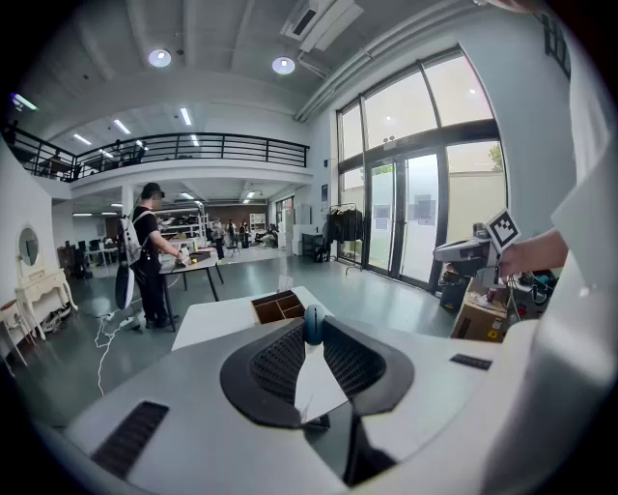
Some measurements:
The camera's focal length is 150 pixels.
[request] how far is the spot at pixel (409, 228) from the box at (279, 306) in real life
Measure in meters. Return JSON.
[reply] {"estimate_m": 2.72}
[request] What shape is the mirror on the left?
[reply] Oval
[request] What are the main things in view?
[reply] A black and grey gripper, a divided brown box on a white table, a person in a cap at another table, a vanity with a mirror, a clothes rack, glass doors and a balcony.
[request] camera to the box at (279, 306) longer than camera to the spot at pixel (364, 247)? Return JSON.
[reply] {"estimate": false}
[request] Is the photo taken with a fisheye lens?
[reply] Yes, it looks strongly curved
